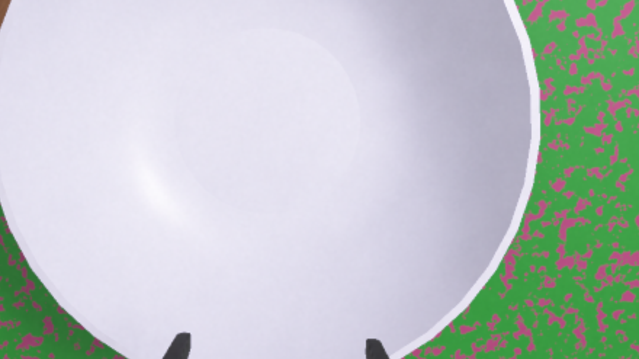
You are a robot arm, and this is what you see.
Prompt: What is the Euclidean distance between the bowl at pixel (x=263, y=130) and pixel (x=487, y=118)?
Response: 9.1 cm

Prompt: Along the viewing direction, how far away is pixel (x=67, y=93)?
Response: 22.6 cm

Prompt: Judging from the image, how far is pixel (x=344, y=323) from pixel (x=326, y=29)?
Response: 11.9 cm

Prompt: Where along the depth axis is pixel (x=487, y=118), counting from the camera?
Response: 22.8 cm

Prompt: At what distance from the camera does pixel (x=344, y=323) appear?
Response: 24.0 cm

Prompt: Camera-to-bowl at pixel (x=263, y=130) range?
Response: 25.7 cm

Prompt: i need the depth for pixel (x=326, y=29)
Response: 25.0 cm

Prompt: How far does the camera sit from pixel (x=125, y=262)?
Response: 23.9 cm

